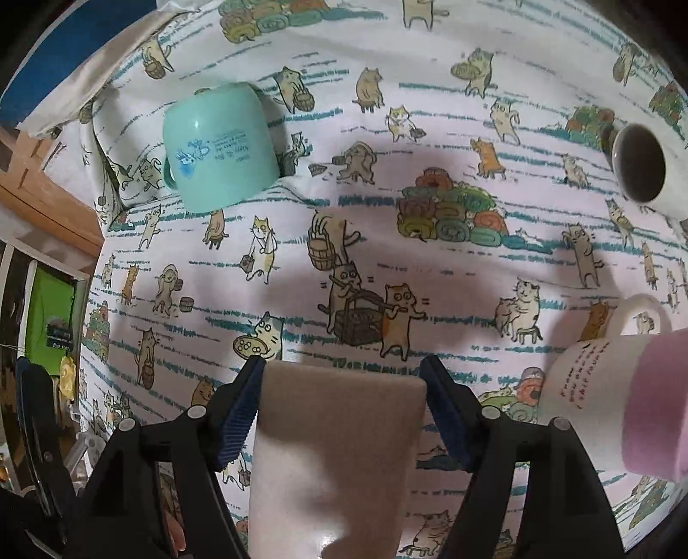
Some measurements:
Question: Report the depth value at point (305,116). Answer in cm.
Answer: 20.1

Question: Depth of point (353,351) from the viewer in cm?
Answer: 14.6

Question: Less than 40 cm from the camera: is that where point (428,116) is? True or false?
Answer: True

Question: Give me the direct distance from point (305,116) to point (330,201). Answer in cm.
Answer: 10.6

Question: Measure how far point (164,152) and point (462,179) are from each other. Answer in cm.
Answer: 30.1

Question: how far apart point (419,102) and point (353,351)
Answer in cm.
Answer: 20.7

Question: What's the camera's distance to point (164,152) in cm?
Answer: 21.5

